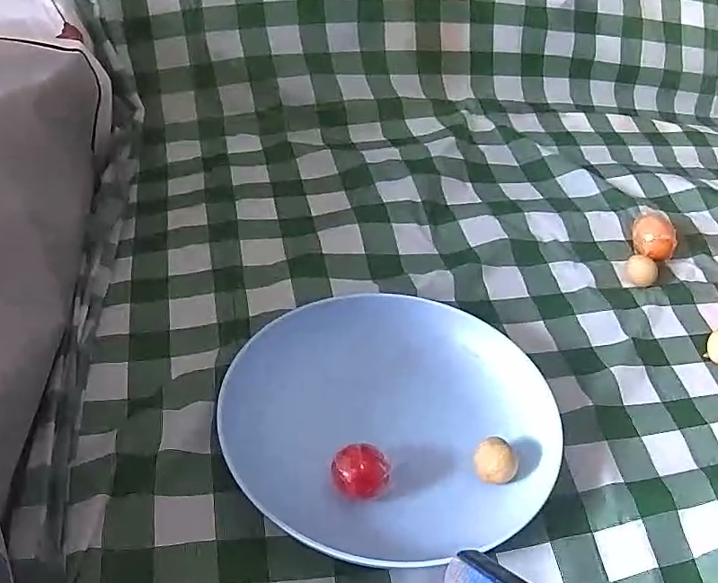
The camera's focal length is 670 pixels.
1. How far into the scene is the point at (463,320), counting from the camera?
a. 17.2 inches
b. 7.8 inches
a.
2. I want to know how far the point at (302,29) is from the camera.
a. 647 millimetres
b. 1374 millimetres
a.
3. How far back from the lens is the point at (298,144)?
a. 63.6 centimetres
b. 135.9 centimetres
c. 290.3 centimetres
a.
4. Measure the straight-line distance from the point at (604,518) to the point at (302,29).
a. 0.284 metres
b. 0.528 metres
b.
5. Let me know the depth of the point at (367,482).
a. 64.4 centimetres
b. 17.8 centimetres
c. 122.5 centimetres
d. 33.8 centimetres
d.
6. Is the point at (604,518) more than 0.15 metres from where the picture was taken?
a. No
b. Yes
b.
